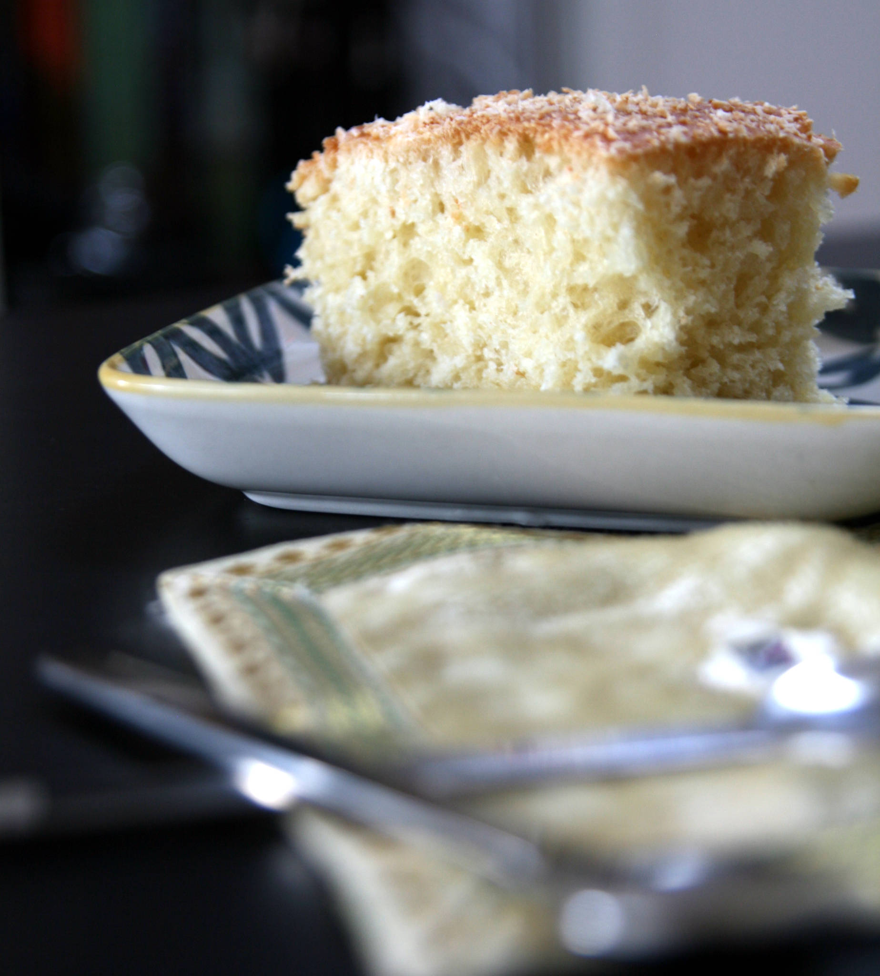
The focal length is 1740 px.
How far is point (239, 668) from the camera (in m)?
0.195
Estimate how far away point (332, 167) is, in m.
0.291
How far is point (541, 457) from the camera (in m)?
0.234
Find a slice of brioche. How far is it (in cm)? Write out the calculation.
Location: (574, 246)
Endpoints: (304, 246), (815, 246)
Span in the image = 815 - 304 = 511 px
Real span ~ 8.0 cm
Depth = focal length * real span / span in the image = 1740 * 8.0 / 511 = 27.2 cm
